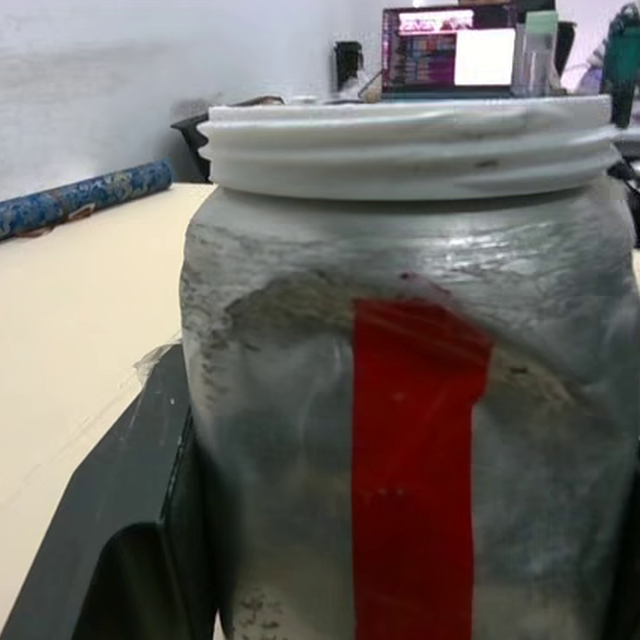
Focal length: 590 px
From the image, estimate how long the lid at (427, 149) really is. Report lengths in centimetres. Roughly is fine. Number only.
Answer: 4
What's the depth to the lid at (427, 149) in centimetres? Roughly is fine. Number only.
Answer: 6
